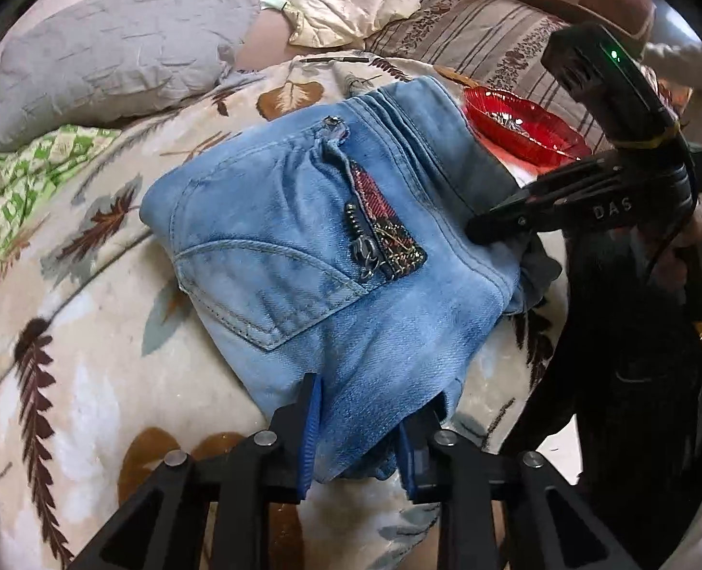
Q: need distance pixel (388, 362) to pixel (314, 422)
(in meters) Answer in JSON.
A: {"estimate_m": 0.033}
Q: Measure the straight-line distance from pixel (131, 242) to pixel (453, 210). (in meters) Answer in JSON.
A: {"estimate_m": 0.236}
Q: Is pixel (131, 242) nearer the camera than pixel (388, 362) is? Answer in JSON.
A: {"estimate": false}
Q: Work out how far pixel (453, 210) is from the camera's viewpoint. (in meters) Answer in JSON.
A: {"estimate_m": 0.160}
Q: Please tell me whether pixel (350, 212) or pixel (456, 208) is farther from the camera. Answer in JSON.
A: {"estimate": "pixel (456, 208)"}
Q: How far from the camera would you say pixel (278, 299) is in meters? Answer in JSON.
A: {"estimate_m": 0.121}
